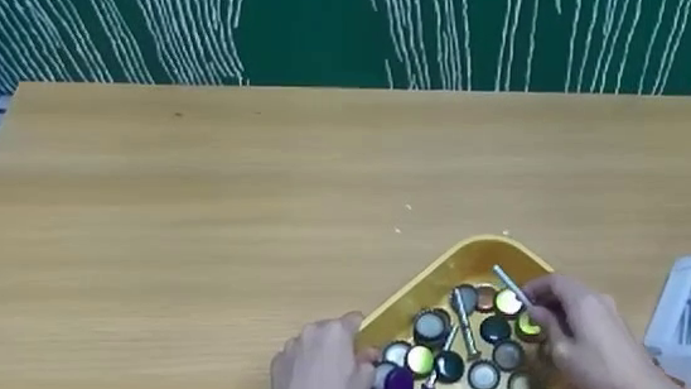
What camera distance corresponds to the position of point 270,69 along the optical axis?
0.837 metres

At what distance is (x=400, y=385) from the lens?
0.580 metres

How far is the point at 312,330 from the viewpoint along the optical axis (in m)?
0.549

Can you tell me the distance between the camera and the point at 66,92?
34.52 inches

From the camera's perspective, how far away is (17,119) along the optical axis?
2.827 feet

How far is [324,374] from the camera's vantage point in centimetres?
51.6

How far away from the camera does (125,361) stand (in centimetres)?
64.5

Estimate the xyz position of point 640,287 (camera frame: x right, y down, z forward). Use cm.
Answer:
(30.6, 9.4, 64.8)

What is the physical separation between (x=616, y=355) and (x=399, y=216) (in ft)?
1.050

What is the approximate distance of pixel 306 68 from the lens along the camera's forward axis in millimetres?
830

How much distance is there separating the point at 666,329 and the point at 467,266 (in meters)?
0.199

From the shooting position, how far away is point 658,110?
0.775 metres

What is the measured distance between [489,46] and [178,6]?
1.109 ft

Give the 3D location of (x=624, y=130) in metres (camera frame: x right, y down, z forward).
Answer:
(0.331, -0.079, 0.763)

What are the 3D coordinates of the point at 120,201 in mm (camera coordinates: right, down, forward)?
(-230, 10, 754)
